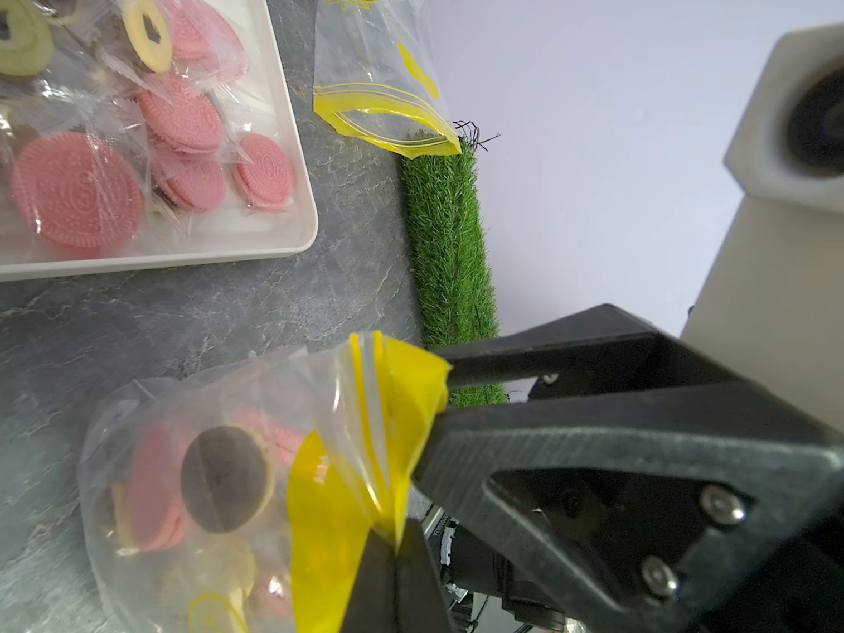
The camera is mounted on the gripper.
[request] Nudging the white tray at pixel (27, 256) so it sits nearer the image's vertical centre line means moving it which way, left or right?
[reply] Right
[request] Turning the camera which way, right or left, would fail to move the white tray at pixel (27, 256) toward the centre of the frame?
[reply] Right
